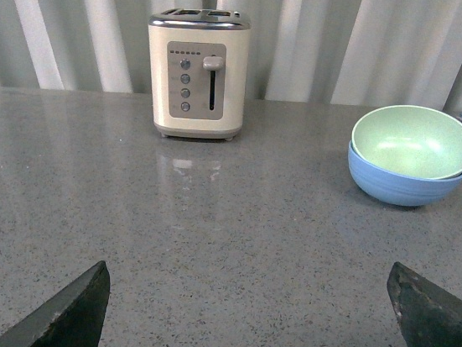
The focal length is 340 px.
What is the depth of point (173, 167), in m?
0.48
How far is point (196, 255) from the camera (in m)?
0.32
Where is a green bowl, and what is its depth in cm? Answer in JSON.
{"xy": [414, 141], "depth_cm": 43.9}
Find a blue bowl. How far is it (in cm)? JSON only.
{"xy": [396, 189], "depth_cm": 37.4}
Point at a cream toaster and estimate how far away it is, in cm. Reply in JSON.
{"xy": [199, 46], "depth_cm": 46.4}
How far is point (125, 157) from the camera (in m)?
0.50
